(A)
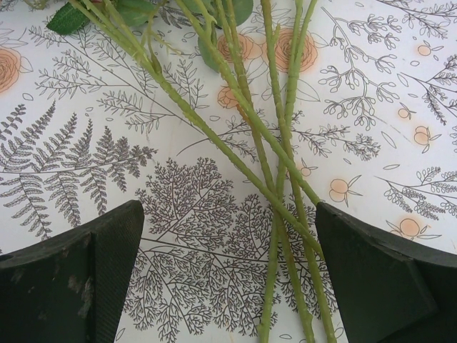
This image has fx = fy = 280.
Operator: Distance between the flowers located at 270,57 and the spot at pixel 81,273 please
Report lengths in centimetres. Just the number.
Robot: 17
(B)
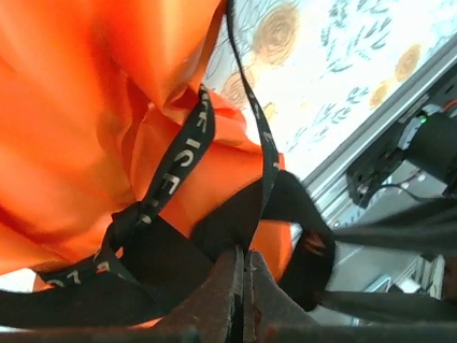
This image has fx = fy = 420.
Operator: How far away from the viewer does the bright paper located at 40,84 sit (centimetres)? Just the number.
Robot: 14
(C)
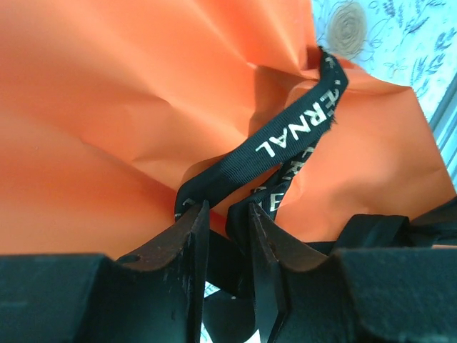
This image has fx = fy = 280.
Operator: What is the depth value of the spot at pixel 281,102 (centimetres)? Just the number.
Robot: 14
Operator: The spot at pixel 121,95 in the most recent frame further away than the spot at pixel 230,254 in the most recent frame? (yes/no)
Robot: no
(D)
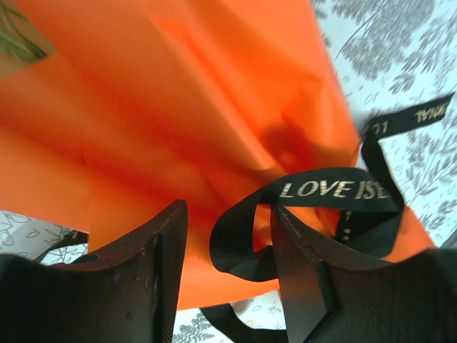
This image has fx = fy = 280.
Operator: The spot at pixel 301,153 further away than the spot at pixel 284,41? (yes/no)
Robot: yes
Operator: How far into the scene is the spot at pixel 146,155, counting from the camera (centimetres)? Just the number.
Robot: 16
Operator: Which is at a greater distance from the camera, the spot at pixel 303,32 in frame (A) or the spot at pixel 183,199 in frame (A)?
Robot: spot at pixel 303,32 in frame (A)
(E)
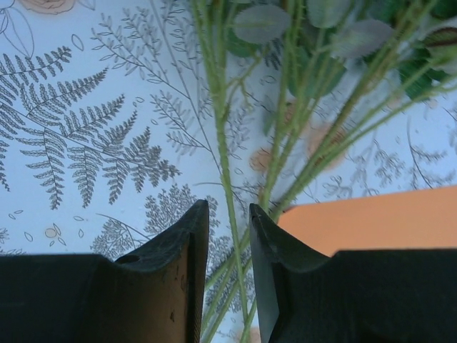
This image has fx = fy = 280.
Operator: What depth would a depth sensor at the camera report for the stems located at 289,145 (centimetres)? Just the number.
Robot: 22
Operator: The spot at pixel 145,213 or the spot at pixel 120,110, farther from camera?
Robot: spot at pixel 145,213
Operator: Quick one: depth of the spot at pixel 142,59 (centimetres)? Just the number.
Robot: 18
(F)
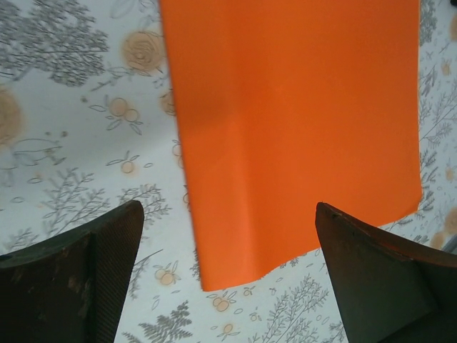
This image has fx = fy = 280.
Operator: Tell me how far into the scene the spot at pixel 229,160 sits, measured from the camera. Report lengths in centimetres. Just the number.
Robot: 23
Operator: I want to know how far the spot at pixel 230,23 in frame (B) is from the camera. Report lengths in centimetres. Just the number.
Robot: 24
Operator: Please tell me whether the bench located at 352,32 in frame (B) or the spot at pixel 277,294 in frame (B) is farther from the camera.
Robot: bench located at 352,32 in frame (B)
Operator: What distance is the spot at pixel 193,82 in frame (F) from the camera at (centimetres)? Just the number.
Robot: 21
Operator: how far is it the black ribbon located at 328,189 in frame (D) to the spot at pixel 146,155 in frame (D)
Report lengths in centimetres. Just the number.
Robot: 10
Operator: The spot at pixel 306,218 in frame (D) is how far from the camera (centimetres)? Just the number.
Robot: 16
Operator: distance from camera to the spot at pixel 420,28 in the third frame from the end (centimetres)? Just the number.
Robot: 25
